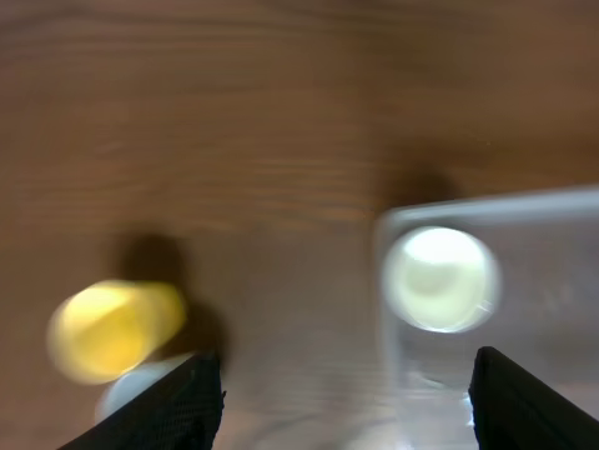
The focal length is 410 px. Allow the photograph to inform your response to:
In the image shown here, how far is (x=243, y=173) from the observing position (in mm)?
419

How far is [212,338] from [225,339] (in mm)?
13

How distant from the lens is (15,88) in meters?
0.465

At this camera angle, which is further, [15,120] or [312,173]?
[15,120]

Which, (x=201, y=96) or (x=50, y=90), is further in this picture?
(x=50, y=90)

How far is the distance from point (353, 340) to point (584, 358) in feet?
0.717

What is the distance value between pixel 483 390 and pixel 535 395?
20 millimetres

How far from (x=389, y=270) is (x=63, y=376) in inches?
14.28

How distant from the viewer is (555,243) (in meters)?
0.364

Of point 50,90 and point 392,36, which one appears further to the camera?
point 50,90

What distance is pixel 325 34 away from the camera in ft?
1.345

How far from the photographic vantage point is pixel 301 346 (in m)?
0.401

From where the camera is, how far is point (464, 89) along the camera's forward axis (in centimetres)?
38.5

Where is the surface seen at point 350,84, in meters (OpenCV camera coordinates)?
(0.052, -0.141, 0.404)

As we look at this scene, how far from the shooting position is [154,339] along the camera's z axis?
1.162ft

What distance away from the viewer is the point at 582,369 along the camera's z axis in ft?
1.165

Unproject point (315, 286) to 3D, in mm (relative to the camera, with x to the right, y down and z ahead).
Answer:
(16, 61, 402)

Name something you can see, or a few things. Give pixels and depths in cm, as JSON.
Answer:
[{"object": "yellow cup", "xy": [111, 328], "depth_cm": 37.8}]
